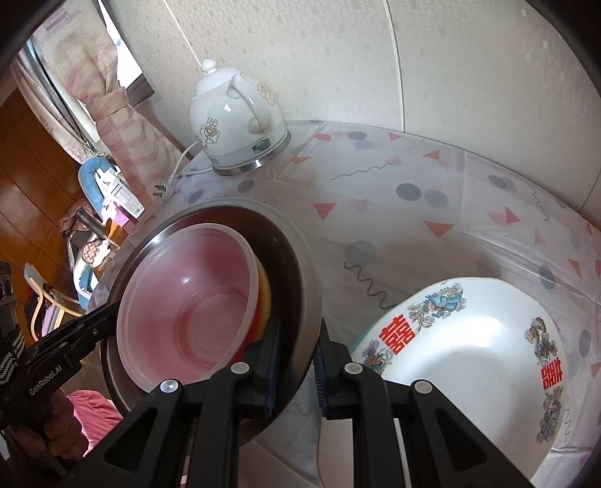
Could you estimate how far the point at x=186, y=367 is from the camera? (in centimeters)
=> Around 14.4 centimetres.
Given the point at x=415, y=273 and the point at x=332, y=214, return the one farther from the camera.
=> I think the point at x=332, y=214.
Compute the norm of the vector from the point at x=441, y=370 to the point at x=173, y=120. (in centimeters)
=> Roughly 82.0 centimetres.
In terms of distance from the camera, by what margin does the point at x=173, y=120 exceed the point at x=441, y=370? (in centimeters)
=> About 41.2 centimetres.
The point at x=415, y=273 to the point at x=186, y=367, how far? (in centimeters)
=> 20.8 centimetres
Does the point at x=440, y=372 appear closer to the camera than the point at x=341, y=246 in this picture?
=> Yes.
